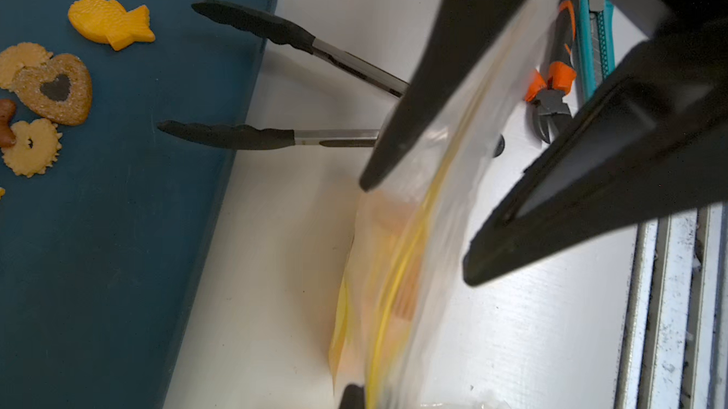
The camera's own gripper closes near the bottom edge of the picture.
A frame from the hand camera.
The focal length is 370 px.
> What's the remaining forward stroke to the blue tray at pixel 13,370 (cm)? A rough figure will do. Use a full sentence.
The approach-axis offset between the TCP and the blue tray is 11 centimeters.
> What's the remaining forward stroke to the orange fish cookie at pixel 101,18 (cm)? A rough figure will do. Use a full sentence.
The approach-axis offset between the TCP and the orange fish cookie at pixel 101,18 is 25 centimeters.
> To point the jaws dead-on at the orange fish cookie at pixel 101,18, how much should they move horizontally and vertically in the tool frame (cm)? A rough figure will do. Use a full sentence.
Along its own axes, the gripper should go toward the orange fish cookie at pixel 101,18 by 21 centimeters left and 7 centimeters up.
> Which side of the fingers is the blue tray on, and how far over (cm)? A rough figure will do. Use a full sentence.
The lateral move that lines the hand up with the blue tray is 24 centimeters left.
